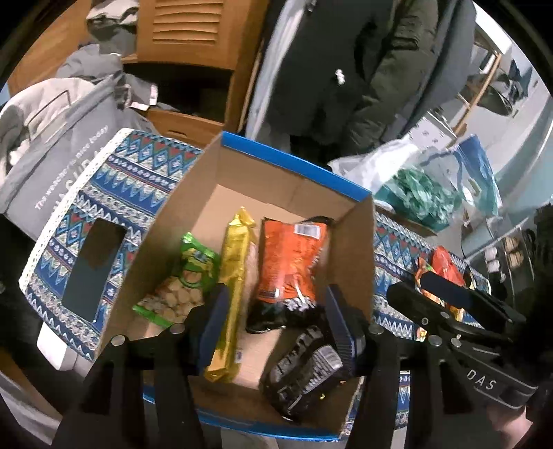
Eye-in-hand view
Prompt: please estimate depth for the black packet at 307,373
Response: Approx. 0.167 m

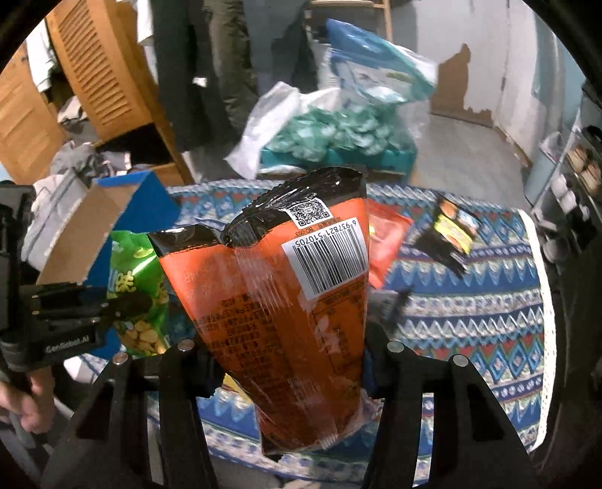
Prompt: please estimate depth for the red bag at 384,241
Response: Approx. 0.270 m

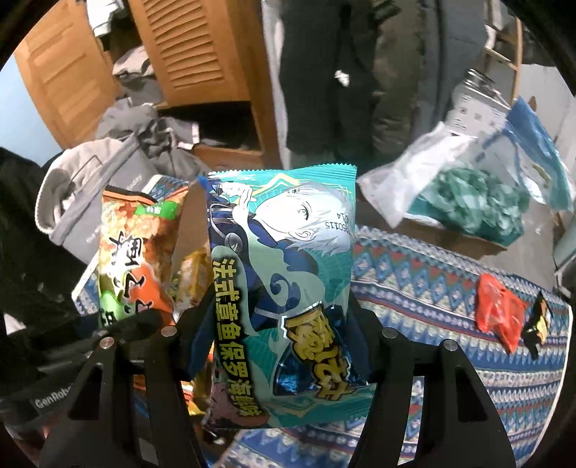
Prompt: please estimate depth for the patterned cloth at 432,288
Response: Approx. 0.269 m

